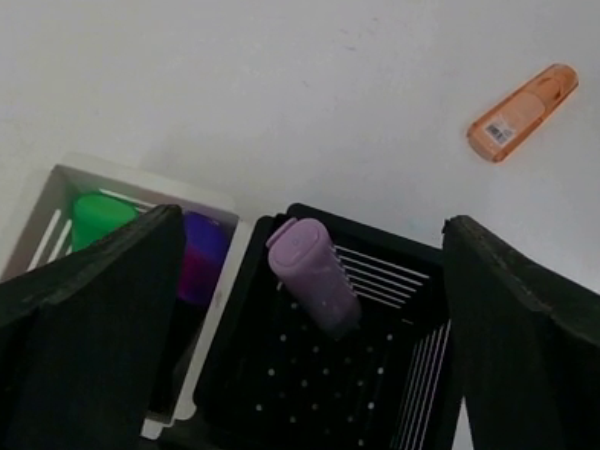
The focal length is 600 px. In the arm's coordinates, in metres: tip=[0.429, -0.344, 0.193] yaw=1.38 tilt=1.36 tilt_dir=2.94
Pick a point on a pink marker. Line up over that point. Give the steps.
Pink marker: at (306, 261)
Spot straight below the gripper: (307, 349)
Error right in the image ≈ -0.002 m
Error up in the image ≈ 0.010 m
Image right, in the arm's axes = (cos(yaw), sin(yaw)) = (cos(1.38), sin(1.38)) = (0.190, 0.982)
Image up, in the arm's axes = (-sin(yaw), cos(yaw)) = (-0.982, 0.190)
Move = error right * image right + error up * image up = -0.002 * (0.190, 0.982) + 0.010 * (-0.982, 0.190) = (-0.010, 0.000) m
Goal = tip + move = (0.429, -0.344) + (-0.010, 0.000) = (0.419, -0.344) m
Distance to move = sqrt((-0.010)^2 + 0.000^2) = 0.010 m
Lined up to begin with (within 0.02 m)? 0.010 < 0.02, so yes
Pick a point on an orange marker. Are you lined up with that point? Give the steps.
Orange marker: at (495, 135)
Spot straight below the gripper: (307, 349)
Error right in the image ≈ 0.104 m
Error up in the image ≈ 0.119 m
Image right, in the arm's axes = (cos(yaw), sin(yaw)) = (cos(1.38), sin(1.38)) = (0.190, 0.982)
Image up, in the arm's axes = (-sin(yaw), cos(yaw)) = (-0.982, 0.190)
Move = error right * image right + error up * image up = 0.104 * (0.190, 0.982) + 0.119 * (-0.982, 0.190) = (-0.097, 0.125) m
Goal = tip + move = (0.429, -0.344) + (-0.097, 0.125) = (0.332, -0.219) m
Distance to move = sqrt((-0.097)^2 + 0.125^2) = 0.158 m
Lined up (within 0.02 m)? 0.158 >= 0.02, so no
